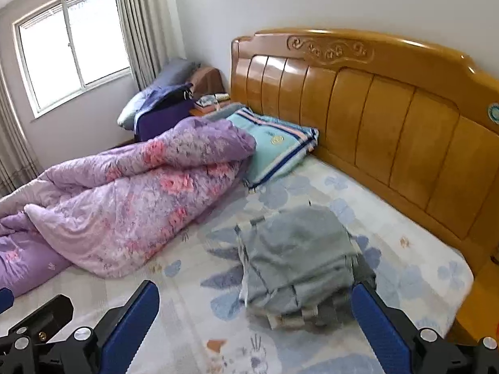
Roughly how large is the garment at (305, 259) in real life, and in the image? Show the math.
True size ≈ 28.6 cm
Edge pixels: (301, 206), (310, 321)
Apparent size = √((310 - 301)² + (321 - 206)²) = 115 px
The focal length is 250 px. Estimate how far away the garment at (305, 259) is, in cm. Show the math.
Depth = focal length × true size / apparent size = 250 × 28.6 / 115 = 62.2 cm
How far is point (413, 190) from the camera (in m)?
0.73
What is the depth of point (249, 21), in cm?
128.1
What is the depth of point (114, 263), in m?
0.77
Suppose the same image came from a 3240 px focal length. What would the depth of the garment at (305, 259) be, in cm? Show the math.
Depth = focal length × true size / apparent size = 3240 × 28.6 / 115 = 805.8 cm
